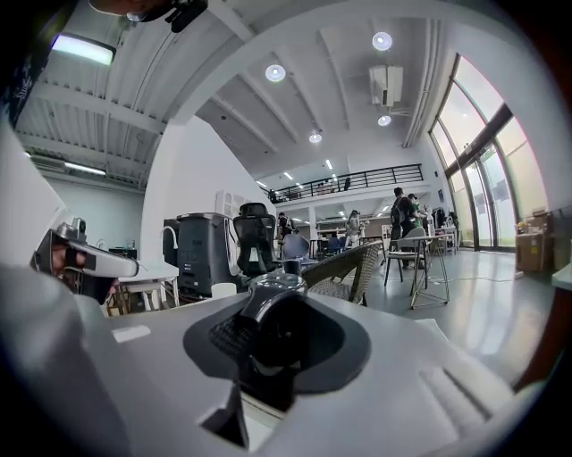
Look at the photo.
How far from the camera would you say the surface at (257,141) is? (in meters) Leave out the unit.
Answer: 6.28
Report the depth difference of the surface at (249,143) with respect to the surface at (400,293). (in meters) Leave out the unit.
Answer: 5.11
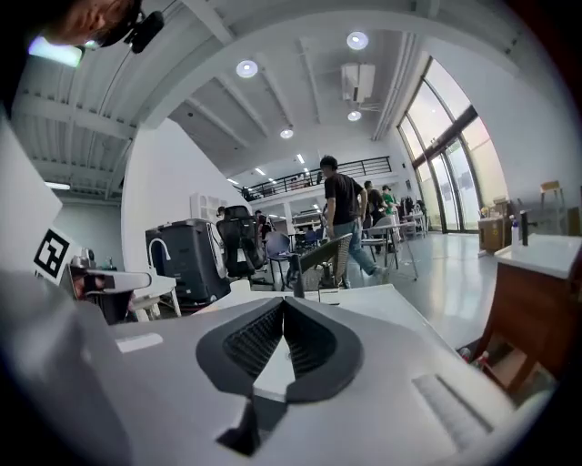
How far from the camera would you say the surface at (195,119) is? (in meters) Leave out the unit.
Answer: 4.01
Report the depth difference of the surface at (346,110) with respect to the surface at (270,293). (in meters) Leave out the unit.
Answer: 3.99
